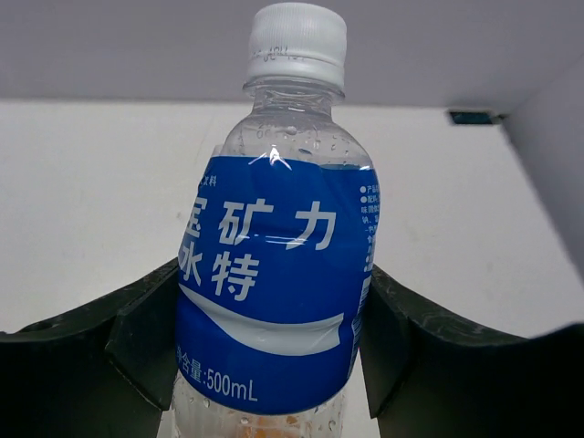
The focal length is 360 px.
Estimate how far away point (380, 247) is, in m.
0.485
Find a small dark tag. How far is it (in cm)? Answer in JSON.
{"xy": [473, 117], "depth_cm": 65.5}
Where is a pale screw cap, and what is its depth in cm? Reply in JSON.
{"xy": [297, 41], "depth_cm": 10.2}
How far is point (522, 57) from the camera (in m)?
0.554
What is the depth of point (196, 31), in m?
0.395
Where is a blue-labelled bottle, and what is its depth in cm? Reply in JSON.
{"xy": [278, 237], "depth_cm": 9.0}
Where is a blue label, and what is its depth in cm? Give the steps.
Position in the image: (306, 315)
Endpoints: (260, 413), (286, 161)
Size in the image = √((286 − 260)² + (413 − 161)²) = 253 px
Real size ≈ 6.7 cm
Distance = focal length × real size / size in the image = 360 × 6.7 / 253 = 9.5 cm
